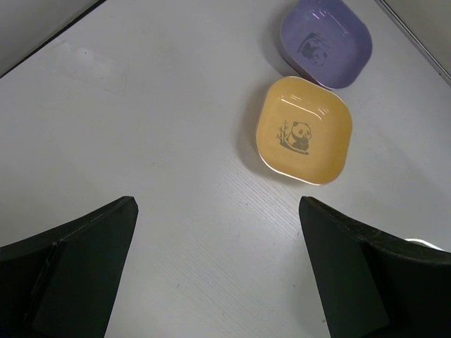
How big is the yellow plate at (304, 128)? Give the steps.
Actual size ≈ 13.6 cm
Opposite edges: (290, 176), (319, 87)
Size in the image = √((319 − 290)² + (176 − 87)²) = 94 px
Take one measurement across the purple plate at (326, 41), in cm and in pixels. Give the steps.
Actual size ≈ 14.2 cm
Opposite edges: (290, 12), (361, 70)
Size in the image = √((361 − 290)² + (70 − 12)²) = 92 px
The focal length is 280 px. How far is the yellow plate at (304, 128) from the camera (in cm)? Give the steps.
Depth = focal length × actual size / size in the image = 280 × 13.6 / 94 = 40.5 cm
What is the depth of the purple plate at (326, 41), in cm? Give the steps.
Depth = focal length × actual size / size in the image = 280 × 14.2 / 92 = 43.2 cm
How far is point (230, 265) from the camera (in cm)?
36.5
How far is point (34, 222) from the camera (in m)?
0.311
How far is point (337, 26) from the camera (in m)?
0.447
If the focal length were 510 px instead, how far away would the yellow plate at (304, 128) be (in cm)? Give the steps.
Depth = focal length × actual size / size in the image = 510 × 13.6 / 94 = 73.8 cm
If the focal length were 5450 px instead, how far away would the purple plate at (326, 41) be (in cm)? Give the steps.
Depth = focal length × actual size / size in the image = 5450 × 14.2 / 92 = 841.2 cm
